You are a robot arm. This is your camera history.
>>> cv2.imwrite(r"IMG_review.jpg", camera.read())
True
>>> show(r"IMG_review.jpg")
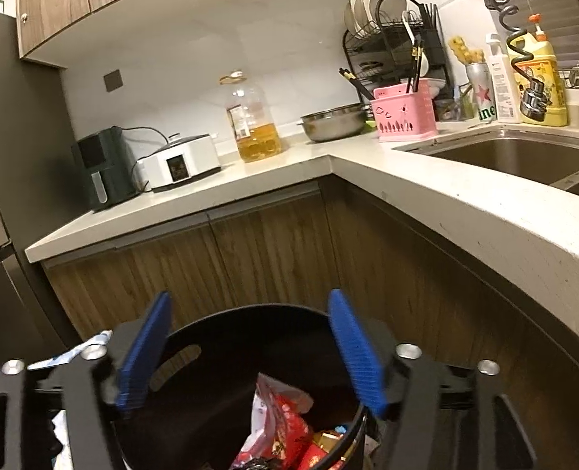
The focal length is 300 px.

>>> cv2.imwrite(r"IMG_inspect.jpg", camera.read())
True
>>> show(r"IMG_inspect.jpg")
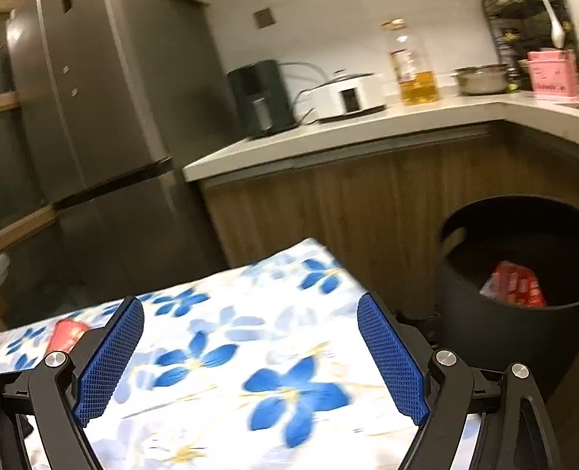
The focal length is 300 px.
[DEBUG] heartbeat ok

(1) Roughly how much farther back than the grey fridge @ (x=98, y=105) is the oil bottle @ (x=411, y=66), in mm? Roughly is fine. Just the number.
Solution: 171
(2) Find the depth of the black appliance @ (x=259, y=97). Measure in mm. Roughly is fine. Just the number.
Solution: 1032
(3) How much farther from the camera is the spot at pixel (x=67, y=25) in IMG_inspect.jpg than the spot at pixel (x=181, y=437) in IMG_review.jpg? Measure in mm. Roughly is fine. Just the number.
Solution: 320
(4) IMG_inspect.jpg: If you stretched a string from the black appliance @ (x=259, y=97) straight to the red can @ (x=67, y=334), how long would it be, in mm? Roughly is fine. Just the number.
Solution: 1003
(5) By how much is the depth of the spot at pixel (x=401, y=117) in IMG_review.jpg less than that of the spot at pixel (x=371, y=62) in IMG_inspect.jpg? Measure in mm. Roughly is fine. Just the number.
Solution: 475
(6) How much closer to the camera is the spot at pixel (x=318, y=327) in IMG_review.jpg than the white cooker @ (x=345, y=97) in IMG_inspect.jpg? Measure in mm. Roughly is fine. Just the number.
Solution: 619
